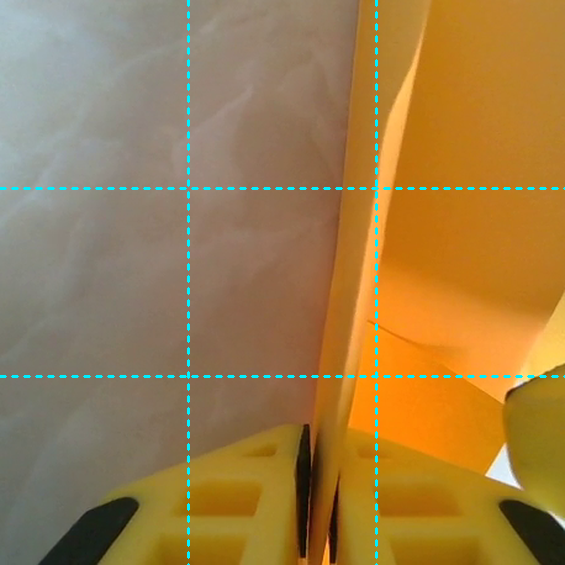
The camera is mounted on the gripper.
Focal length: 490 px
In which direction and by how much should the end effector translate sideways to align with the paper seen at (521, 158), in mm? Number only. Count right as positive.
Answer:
+46
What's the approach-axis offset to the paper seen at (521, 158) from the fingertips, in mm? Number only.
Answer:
43
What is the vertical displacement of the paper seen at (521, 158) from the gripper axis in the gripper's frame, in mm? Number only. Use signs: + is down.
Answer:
-47
